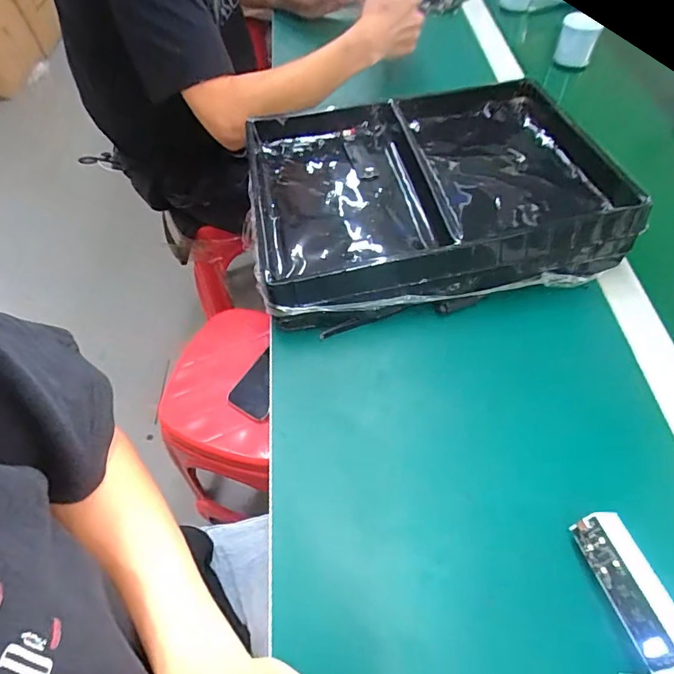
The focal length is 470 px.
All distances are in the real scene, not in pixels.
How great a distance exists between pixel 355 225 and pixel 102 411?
316 mm

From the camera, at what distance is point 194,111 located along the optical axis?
2.100 ft

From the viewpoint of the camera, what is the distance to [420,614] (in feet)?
1.215

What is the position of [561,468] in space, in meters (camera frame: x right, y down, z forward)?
(0.188, 0.110, 0.396)

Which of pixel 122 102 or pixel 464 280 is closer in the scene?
pixel 464 280

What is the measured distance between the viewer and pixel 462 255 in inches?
17.38

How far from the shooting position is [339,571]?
0.393 metres

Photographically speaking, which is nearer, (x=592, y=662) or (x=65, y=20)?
(x=592, y=662)

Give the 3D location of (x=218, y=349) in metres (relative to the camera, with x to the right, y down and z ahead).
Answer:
(-0.207, 0.022, 0.827)

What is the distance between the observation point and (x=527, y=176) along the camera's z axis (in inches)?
21.18

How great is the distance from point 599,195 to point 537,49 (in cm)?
63.5

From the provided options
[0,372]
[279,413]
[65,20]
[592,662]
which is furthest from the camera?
[65,20]

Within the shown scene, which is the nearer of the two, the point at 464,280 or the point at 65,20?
the point at 464,280

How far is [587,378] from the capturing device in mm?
434

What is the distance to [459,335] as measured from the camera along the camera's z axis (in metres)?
0.465

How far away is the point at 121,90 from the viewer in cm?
73.9

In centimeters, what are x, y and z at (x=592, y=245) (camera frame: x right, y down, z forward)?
(25.0, -9.0, 46.2)

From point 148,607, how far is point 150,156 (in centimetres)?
75.6

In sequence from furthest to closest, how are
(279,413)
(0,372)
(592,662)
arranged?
(279,413) > (592,662) > (0,372)

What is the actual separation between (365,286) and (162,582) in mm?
289

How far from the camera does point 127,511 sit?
358 millimetres

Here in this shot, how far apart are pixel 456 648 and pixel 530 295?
0.325 metres

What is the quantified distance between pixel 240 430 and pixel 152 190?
51.9cm
